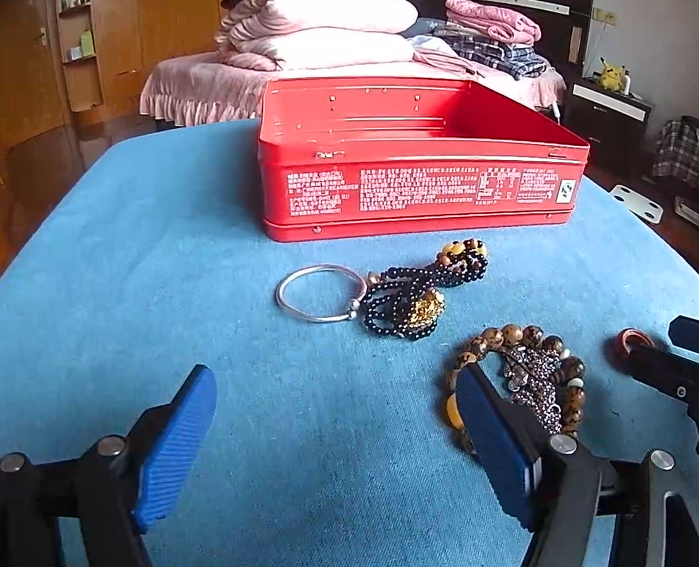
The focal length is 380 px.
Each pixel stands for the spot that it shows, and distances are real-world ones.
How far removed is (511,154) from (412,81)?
226 mm

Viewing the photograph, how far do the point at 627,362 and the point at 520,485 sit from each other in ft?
0.480

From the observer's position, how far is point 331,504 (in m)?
0.121

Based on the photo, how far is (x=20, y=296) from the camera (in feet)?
0.628

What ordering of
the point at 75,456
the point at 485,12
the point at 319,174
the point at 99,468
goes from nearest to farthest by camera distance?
the point at 99,468 → the point at 75,456 → the point at 319,174 → the point at 485,12

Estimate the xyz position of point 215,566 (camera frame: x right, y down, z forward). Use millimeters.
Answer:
(-45, 98, 98)

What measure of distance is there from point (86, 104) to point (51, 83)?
496 millimetres

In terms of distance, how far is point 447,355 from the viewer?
0.175m

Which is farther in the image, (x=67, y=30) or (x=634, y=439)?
(x=67, y=30)

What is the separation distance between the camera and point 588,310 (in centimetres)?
19.6

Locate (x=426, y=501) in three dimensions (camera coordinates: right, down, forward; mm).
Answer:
(29, 80, 121)

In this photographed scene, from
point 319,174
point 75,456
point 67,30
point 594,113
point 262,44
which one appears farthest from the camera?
point 67,30

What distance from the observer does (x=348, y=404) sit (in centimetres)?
15.4

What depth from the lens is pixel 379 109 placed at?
41.0 cm

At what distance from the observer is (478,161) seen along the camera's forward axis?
227mm

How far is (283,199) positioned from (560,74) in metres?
2.497

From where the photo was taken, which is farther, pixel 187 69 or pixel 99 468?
pixel 187 69

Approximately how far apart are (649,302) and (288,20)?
1164 millimetres

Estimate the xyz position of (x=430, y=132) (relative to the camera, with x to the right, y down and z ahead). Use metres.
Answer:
(0.099, -0.182, 0.427)

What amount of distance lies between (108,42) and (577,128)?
3469 mm

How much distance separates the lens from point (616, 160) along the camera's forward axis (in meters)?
1.663

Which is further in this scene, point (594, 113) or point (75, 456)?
point (594, 113)

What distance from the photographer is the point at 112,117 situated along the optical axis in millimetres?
2557
